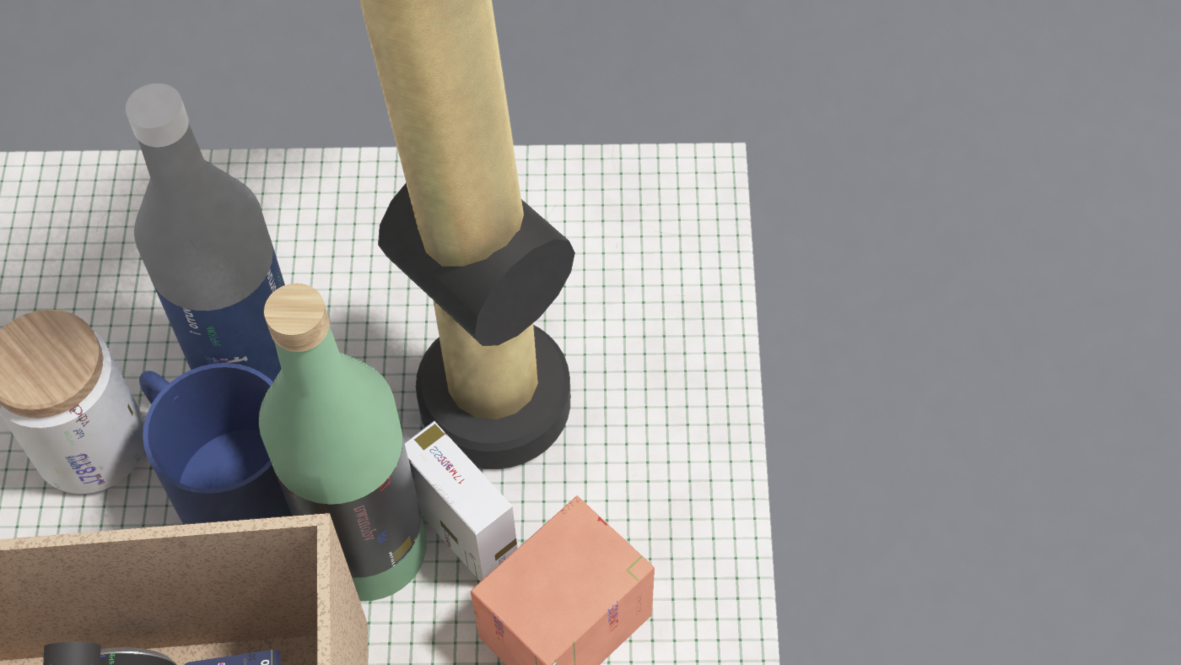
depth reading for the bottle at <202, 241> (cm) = 98.5
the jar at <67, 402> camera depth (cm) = 103.6
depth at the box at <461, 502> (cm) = 103.6
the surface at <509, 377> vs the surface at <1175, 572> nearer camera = surface at <509, 377>
